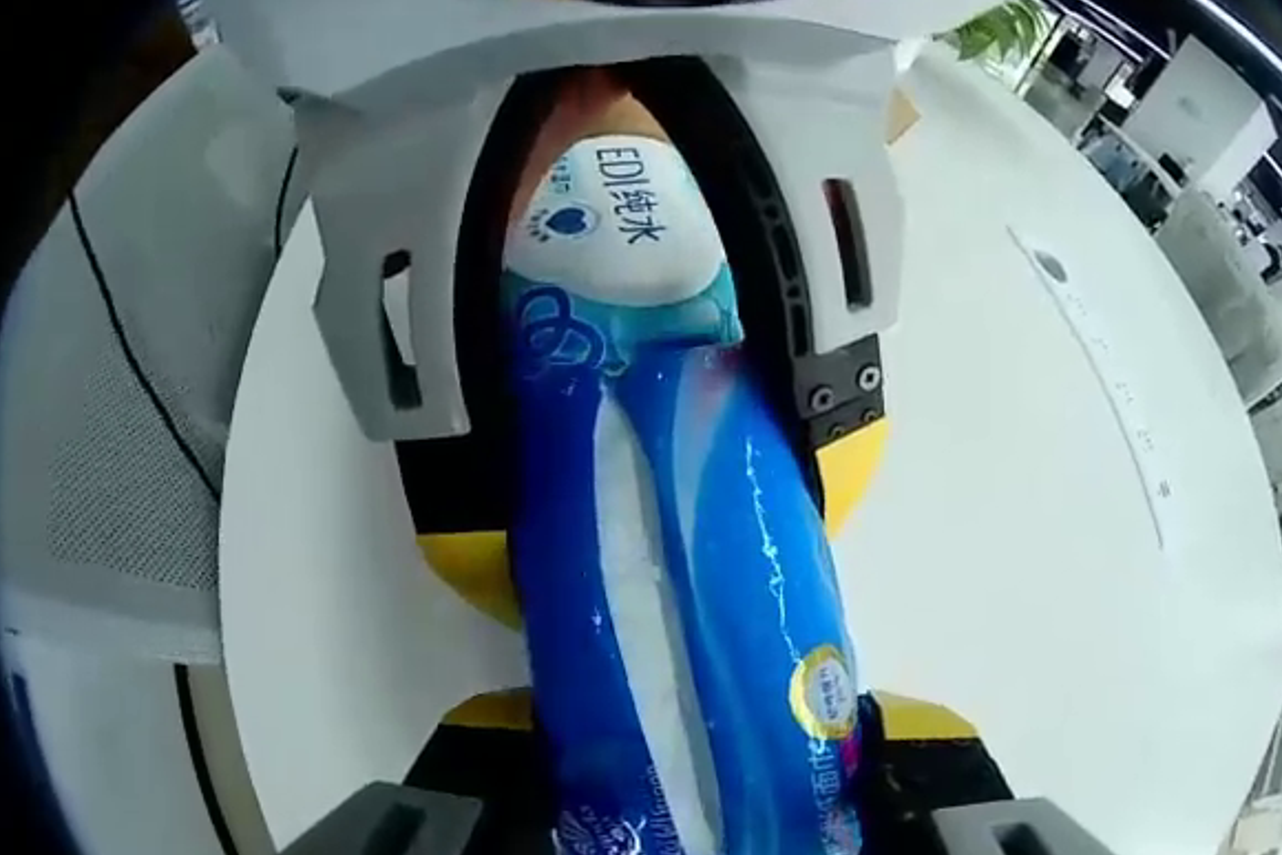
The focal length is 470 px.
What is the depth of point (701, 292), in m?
0.131
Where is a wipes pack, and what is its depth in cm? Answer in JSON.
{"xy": [673, 562], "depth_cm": 8.5}
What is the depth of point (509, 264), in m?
0.125
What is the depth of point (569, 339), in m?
0.121
